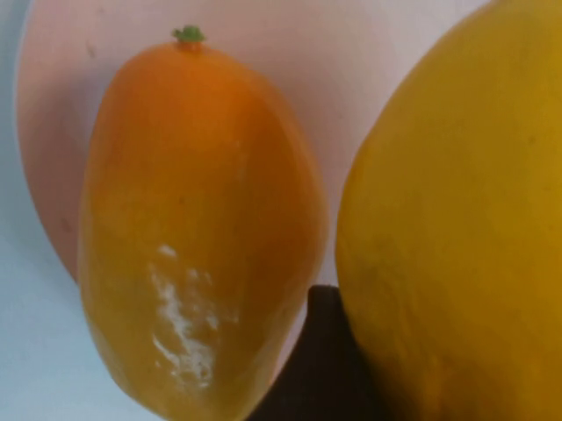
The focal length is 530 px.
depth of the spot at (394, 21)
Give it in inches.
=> 6.3 inches
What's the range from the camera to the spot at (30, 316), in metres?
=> 0.234 metres
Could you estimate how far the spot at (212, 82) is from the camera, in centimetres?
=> 14.5 centimetres
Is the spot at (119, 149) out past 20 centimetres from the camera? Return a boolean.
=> False
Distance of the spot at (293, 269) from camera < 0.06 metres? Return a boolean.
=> False
